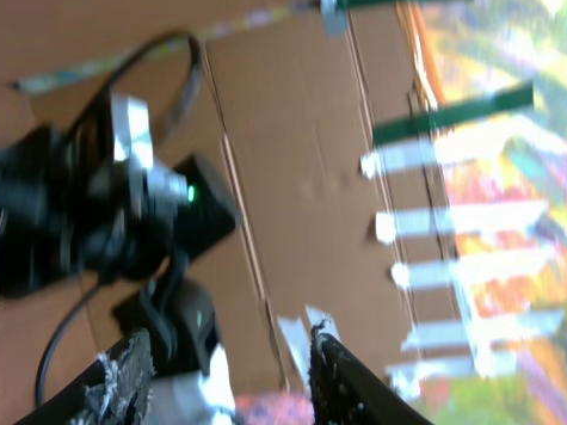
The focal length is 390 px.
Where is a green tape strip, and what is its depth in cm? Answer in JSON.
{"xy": [515, 98], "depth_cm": 77.0}
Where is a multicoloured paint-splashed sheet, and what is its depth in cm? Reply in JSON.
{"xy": [506, 38], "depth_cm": 76.1}
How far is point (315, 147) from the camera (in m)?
0.835
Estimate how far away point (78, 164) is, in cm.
23.4
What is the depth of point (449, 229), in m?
0.810
